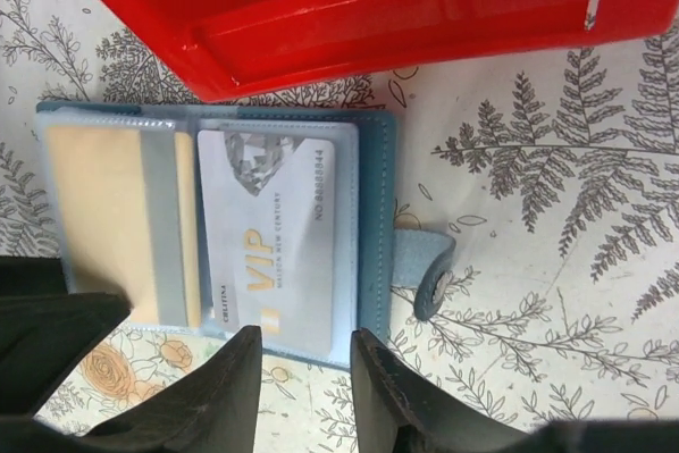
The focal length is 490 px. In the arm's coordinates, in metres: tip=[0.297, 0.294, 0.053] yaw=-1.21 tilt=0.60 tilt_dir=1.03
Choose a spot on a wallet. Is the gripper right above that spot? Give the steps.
Wallet: at (220, 203)
Going straight down, the gripper lands at: (344, 291)
Gap right in the image ~ -0.050 m
Gap up in the image ~ 0.029 m
Image right, in the arm's axes = (cos(yaw), sin(yaw)) = (cos(-1.21), sin(-1.21)) = (0.353, -0.936)
Image up, in the arm's axes = (-sin(yaw), cos(yaw)) = (0.936, 0.353)
Move = gap right * image right + gap up * image up = -0.050 * (0.353, -0.936) + 0.029 * (0.936, 0.353) = (0.009, 0.057) m
Goal = tip + move = (0.297, 0.294) + (0.009, 0.057) = (0.306, 0.351) m
Length of the move = sqrt(0.009**2 + 0.057**2) = 0.058 m
Lined up (within 0.02 m)? 0.058 >= 0.02, so no
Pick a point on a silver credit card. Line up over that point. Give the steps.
Silver credit card: at (265, 170)
Going straight down, the gripper lands at: (344, 291)
Gap right in the image ~ -0.030 m
Gap up in the image ~ 0.042 m
Image right, in the arm's axes = (cos(yaw), sin(yaw)) = (cos(-1.21), sin(-1.21)) = (0.353, -0.936)
Image up, in the arm's axes = (-sin(yaw), cos(yaw)) = (0.936, 0.353)
Move = gap right * image right + gap up * image up = -0.030 * (0.353, -0.936) + 0.042 * (0.936, 0.353) = (0.029, 0.043) m
Goal = tip + move = (0.297, 0.294) + (0.029, 0.043) = (0.326, 0.337) m
Length of the move = sqrt(0.029**2 + 0.043**2) = 0.052 m
Lined up already (within 0.02 m)? 0.052 >= 0.02, so no
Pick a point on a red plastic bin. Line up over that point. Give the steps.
Red plastic bin: at (244, 48)
Going straight down, the gripper lands at: (344, 291)
Gap right in the image ~ -0.020 m
Gap up in the image ~ 0.081 m
Image right, in the arm's axes = (cos(yaw), sin(yaw)) = (cos(-1.21), sin(-1.21)) = (0.353, -0.936)
Image up, in the arm's axes = (-sin(yaw), cos(yaw)) = (0.936, 0.353)
Move = gap right * image right + gap up * image up = -0.020 * (0.353, -0.936) + 0.081 * (0.936, 0.353) = (0.069, 0.047) m
Goal = tip + move = (0.297, 0.294) + (0.069, 0.047) = (0.366, 0.341) m
Length of the move = sqrt(0.069**2 + 0.047**2) = 0.083 m
Lined up already (within 0.02 m)? 0.083 >= 0.02, so no
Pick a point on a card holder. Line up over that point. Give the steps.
Card holder: at (131, 256)
Going straight down, the gripper lands at: (344, 291)
Gap right in the image ~ -0.092 m
Gap up in the image ~ 0.004 m
Image right, in the arm's axes = (cos(yaw), sin(yaw)) = (cos(-1.21), sin(-1.21)) = (0.353, -0.936)
Image up, in the arm's axes = (-sin(yaw), cos(yaw)) = (0.936, 0.353)
Move = gap right * image right + gap up * image up = -0.092 * (0.353, -0.936) + 0.004 * (0.936, 0.353) = (-0.029, 0.088) m
Goal = tip + move = (0.297, 0.294) + (-0.029, 0.088) = (0.268, 0.382) m
Length of the move = sqrt((-0.029)**2 + 0.088**2) = 0.093 m
Lined up already (within 0.02 m)? 0.093 >= 0.02, so no
